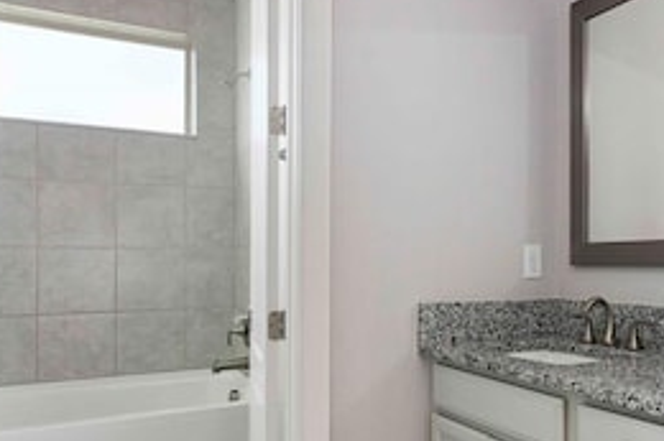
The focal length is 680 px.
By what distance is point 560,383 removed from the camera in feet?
4.57

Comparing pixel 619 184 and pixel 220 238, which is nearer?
pixel 619 184

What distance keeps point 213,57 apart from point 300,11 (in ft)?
7.33

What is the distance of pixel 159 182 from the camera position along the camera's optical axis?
13.0ft

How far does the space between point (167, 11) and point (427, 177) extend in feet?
8.07

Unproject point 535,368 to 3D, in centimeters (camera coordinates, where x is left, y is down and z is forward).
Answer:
(-48, 35, 152)

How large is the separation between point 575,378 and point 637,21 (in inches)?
46.2

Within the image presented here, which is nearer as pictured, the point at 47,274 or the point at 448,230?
the point at 448,230

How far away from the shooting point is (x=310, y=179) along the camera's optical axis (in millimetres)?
1943

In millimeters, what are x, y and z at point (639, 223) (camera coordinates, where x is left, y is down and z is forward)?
(-928, 5, 1896)

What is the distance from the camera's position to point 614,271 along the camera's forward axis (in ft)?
6.53

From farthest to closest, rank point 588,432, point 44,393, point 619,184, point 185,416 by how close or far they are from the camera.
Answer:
point 44,393 > point 185,416 > point 619,184 > point 588,432

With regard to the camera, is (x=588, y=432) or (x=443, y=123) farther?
(x=443, y=123)

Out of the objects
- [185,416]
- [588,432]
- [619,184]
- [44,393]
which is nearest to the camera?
[588,432]

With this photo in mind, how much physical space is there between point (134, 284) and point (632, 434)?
3.10m

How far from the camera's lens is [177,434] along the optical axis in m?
3.04

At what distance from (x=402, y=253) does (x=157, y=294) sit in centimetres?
218

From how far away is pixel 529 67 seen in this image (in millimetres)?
2243

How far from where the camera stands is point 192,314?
3.95 meters

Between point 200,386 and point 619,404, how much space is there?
2.92 meters

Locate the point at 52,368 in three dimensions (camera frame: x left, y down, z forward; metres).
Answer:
(1.29, 0.74, 3.72)

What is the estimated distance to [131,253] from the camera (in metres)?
3.89

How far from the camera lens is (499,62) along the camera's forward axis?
220 centimetres
